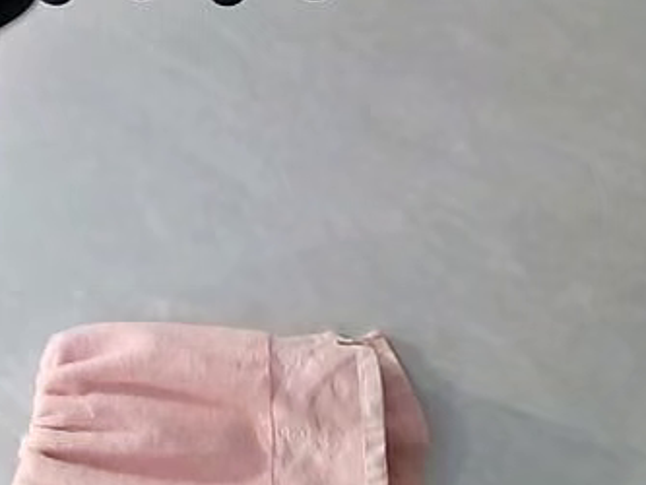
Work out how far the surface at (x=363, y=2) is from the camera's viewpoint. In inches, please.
Depth: 33.9 inches.
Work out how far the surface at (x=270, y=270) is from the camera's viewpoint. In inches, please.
Looks like 26.3 inches.
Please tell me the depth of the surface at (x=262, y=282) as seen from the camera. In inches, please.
26.0 inches.
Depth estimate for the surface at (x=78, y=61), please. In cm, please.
75.8 centimetres, roughly.
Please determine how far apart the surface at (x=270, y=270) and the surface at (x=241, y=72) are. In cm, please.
Straight line: 27.9 centimetres.
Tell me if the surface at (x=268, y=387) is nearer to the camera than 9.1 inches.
No.
